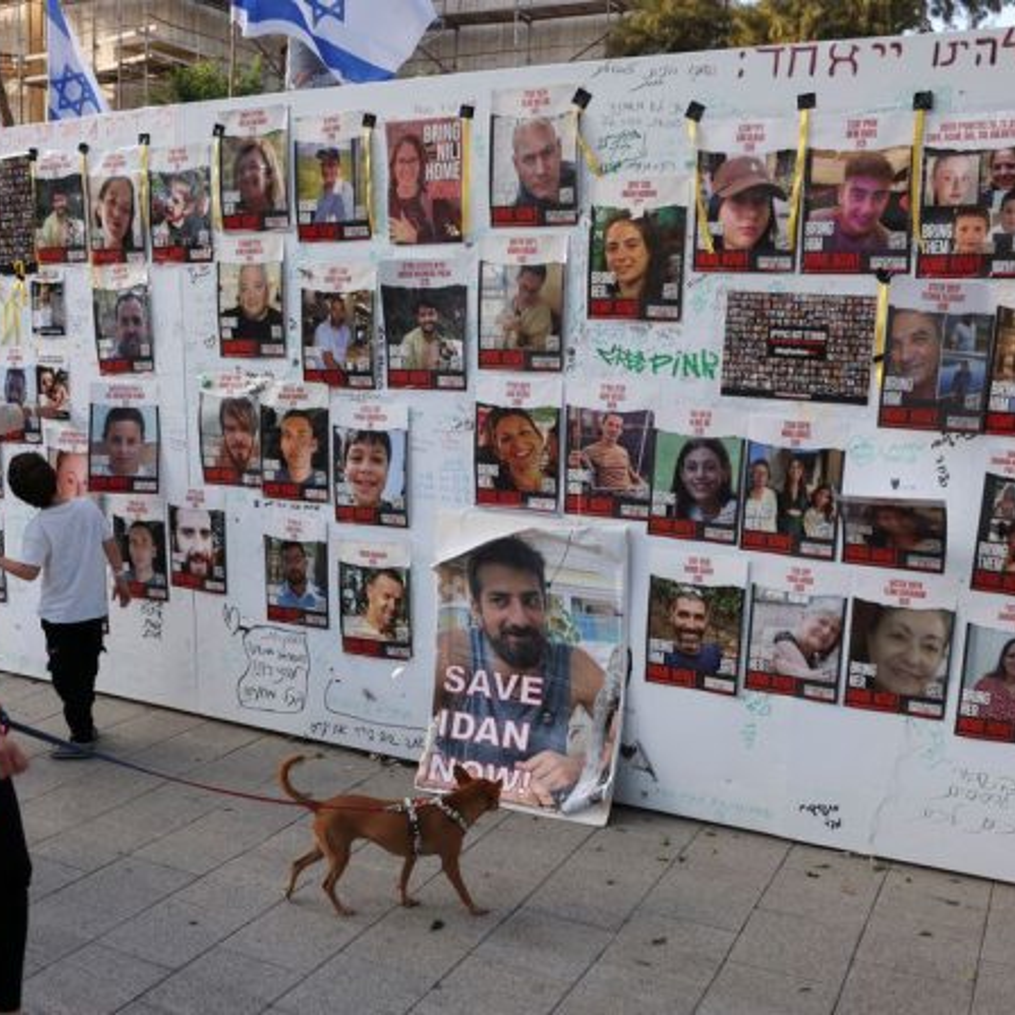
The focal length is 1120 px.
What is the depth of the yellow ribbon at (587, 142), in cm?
446.9
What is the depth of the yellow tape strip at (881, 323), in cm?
402.3
